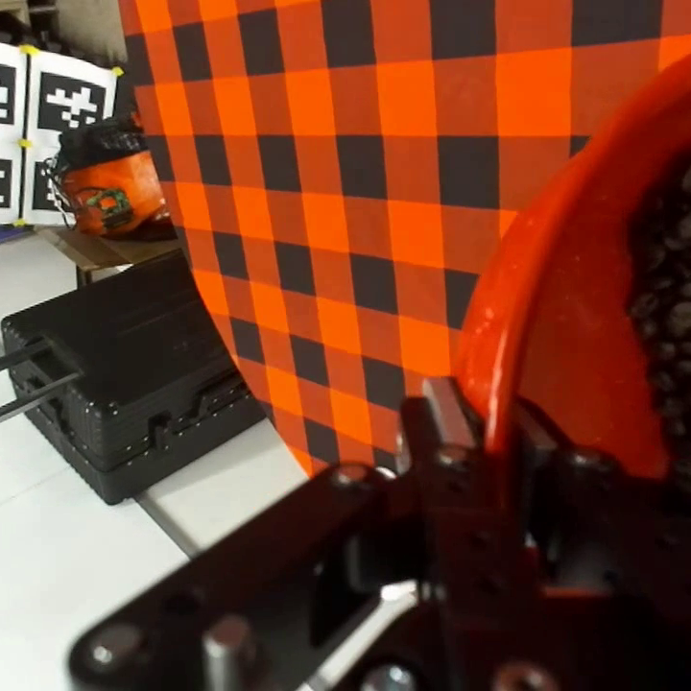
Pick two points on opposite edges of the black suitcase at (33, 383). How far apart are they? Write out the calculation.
Actual size ~ 38.8 cm
Endpoints: (2, 321), (81, 476)
Size in pixels = sqrt((81 - 2)**2 + (476 - 321)**2) = 174 px
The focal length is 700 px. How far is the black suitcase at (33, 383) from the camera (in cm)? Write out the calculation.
Depth = focal length * actual size / size in pixels = 700 * 38.8 / 174 = 156.1 cm
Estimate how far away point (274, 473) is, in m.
1.749
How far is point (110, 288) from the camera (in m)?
1.650
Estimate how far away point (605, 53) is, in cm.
32.4
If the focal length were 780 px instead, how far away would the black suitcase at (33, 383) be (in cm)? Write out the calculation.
Depth = focal length * actual size / size in pixels = 780 * 38.8 / 174 = 173.9 cm
